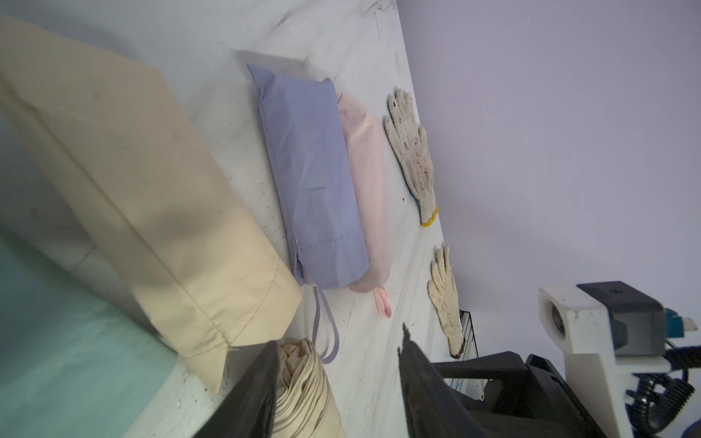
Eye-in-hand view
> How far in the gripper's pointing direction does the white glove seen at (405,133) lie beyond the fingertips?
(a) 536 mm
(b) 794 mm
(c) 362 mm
c
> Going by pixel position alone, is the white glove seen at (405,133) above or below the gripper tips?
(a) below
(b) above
b
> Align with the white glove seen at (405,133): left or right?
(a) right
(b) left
a
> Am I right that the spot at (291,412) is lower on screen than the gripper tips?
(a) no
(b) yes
b
